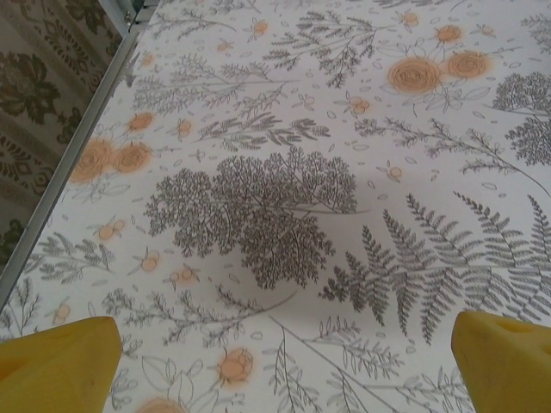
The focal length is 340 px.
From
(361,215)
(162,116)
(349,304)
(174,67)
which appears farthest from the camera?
(174,67)

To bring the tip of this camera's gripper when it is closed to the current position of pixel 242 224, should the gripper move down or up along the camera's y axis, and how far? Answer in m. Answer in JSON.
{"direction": "up", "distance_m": 0.022}

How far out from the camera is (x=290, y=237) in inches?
8.86

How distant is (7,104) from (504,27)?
0.440 m

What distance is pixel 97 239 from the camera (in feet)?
0.824

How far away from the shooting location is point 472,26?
28.2 cm

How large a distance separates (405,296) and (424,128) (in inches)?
4.91

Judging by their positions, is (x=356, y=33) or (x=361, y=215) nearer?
(x=361, y=215)

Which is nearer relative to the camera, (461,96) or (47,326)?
(47,326)

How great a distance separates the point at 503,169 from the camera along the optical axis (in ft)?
0.723

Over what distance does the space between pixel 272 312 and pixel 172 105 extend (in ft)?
0.674

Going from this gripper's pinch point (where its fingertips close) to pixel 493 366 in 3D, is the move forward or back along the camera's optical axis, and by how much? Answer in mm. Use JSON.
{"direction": "back", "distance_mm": 17}

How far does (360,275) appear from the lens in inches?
8.10

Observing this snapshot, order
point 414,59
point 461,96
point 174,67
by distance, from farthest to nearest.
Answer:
point 174,67 → point 414,59 → point 461,96

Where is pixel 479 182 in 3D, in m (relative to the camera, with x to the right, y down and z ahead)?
(0.132, -0.016, 0.219)

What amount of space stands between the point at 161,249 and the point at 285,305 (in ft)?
0.322

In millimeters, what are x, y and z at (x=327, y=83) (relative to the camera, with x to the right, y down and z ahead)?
(41, -103, 281)

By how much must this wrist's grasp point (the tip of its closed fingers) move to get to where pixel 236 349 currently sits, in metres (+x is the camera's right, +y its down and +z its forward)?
(-0.027, 0.051, 0.105)

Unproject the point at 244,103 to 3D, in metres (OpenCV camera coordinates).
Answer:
(-0.029, -0.089, 0.287)

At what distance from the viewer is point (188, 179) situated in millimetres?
261

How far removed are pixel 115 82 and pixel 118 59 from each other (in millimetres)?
71

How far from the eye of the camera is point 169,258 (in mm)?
234

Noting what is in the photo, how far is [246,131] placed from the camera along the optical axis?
27.3cm

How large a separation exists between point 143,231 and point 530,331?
0.233 metres

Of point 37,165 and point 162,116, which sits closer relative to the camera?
point 162,116

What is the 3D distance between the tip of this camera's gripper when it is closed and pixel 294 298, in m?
0.116

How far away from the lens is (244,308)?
0.209 meters
